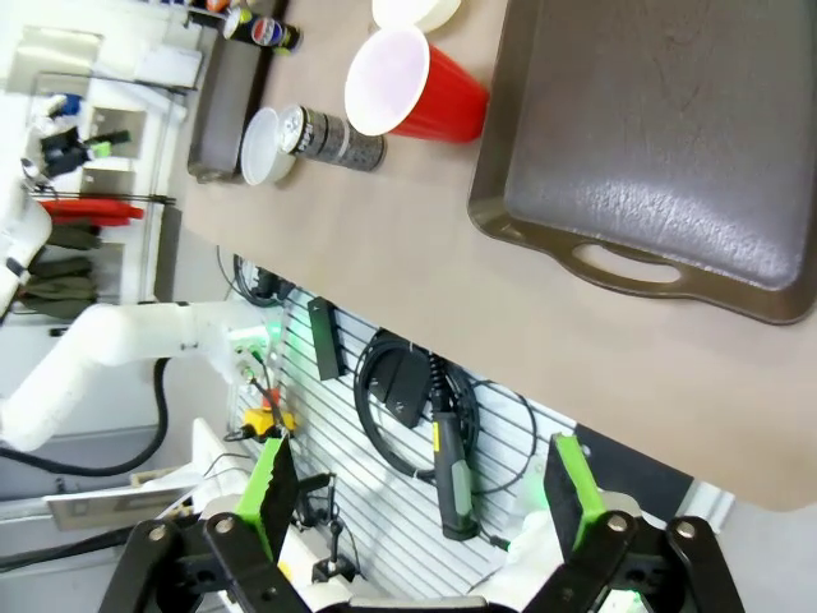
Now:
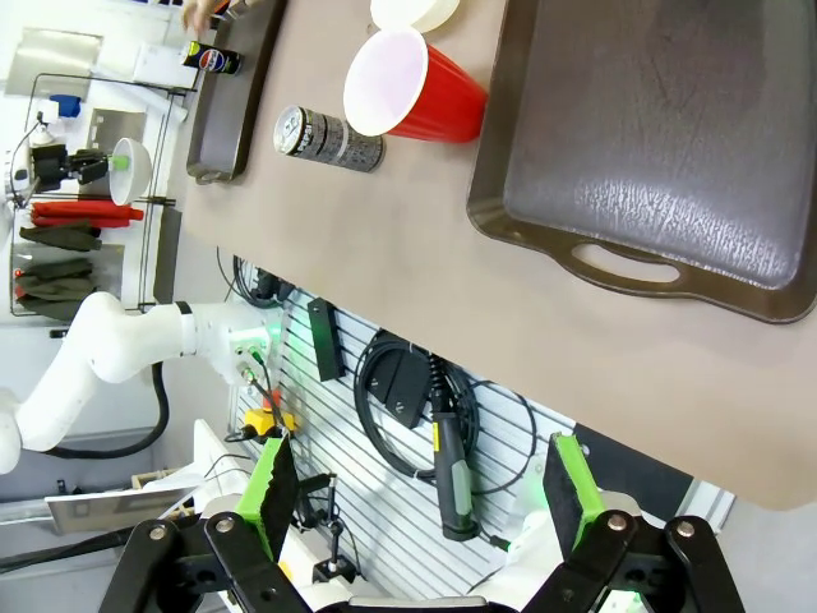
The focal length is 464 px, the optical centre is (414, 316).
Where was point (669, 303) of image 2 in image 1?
[670, 303]
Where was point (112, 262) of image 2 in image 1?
[112, 261]
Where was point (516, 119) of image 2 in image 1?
[517, 119]
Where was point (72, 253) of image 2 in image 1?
[71, 251]
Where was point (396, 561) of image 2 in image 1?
[395, 560]
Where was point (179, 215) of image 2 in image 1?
[179, 213]
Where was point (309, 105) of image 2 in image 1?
[310, 104]
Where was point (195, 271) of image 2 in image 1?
[195, 270]
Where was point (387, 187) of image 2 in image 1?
[388, 186]
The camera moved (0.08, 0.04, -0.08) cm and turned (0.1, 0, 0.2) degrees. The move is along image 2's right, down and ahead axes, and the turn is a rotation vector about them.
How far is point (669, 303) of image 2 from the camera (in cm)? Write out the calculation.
Match in image 1: (670, 303)
Lens distortion: too large to triangulate
Estimated depth: about 29.9 cm
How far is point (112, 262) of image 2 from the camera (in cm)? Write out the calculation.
Match in image 1: (112, 261)
Lens distortion: too large to triangulate
Estimated depth: about 360.0 cm
